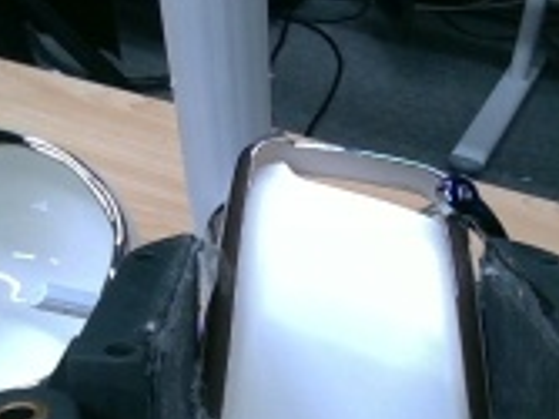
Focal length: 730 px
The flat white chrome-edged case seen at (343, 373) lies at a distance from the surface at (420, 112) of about 1654 mm.
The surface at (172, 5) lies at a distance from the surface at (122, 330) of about 79 mm.
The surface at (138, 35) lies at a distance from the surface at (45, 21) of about 353 mm.
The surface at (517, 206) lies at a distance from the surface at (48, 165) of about 278 mm.
